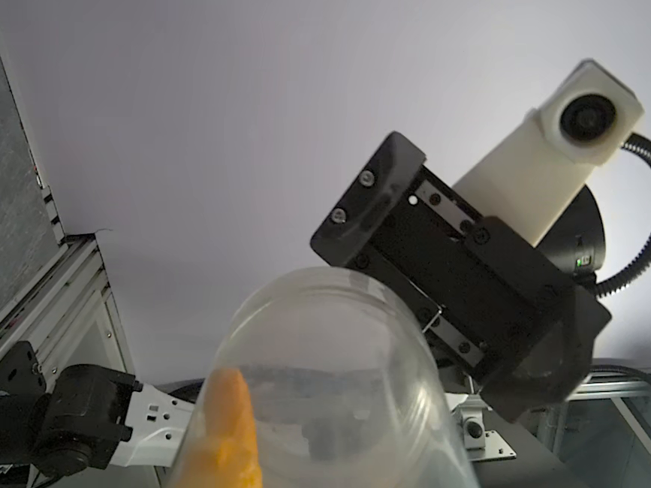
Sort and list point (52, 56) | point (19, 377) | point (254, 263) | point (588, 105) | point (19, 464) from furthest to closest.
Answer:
1. point (254, 263)
2. point (52, 56)
3. point (19, 377)
4. point (19, 464)
5. point (588, 105)

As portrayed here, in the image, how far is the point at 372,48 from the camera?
634 millimetres

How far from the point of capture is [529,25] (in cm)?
63.0

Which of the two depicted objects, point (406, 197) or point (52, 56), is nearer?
point (406, 197)

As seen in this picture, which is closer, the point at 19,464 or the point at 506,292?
the point at 506,292

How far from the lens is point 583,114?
21.8 centimetres

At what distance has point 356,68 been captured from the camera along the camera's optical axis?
2.110ft

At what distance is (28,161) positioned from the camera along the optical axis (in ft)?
1.914

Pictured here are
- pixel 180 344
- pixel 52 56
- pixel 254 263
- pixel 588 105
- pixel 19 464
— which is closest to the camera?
pixel 588 105

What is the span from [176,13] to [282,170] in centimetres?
21.9

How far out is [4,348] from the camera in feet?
1.655

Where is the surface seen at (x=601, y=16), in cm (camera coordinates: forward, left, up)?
(63.0, -32.5, 25.1)

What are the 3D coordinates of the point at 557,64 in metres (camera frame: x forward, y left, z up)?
(0.648, -0.284, 0.205)

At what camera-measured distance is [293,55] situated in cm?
63.4

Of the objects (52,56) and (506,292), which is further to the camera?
(52,56)

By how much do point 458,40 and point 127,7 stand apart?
1.301 feet

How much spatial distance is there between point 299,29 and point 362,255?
468 millimetres

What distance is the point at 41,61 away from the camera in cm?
61.6

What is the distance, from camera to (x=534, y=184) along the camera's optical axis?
22.9 cm

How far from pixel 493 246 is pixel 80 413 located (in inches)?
14.75

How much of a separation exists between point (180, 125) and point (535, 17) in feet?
1.484

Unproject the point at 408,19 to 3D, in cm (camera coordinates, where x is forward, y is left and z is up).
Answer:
(62.4, -9.7, 24.9)

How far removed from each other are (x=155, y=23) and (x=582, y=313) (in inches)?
22.59
